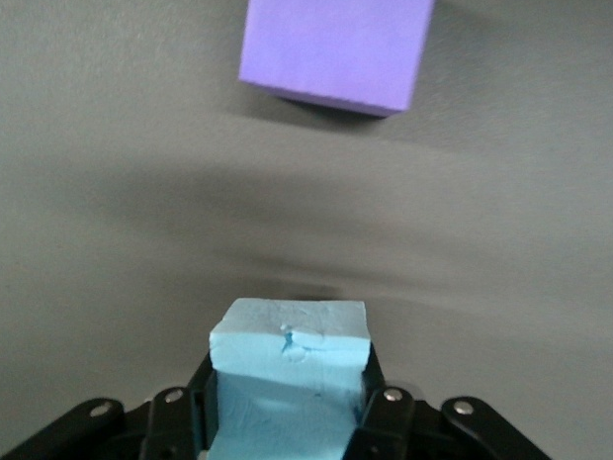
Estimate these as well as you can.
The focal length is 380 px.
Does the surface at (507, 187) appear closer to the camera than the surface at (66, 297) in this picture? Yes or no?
Yes.
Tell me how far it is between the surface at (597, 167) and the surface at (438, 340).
It comes to 4.8 inches.
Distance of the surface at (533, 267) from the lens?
The depth is 8.0 inches.
